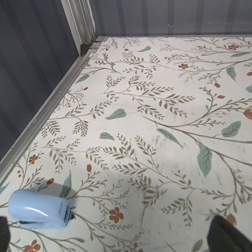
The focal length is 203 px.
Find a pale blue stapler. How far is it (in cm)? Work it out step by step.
Position in the image: (37, 210)
Edge pixels: (8, 203), (72, 219)
Span in pixels = sqrt((72 - 8)**2 + (219 - 203)**2) = 66 px
Real span ~ 6.8 cm
Distance from the camera = focal length * real span / span in pixels = 203 * 6.8 / 66 = 20.9 cm
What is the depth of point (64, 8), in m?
0.460
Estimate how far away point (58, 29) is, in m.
0.454
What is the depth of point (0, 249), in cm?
8.7
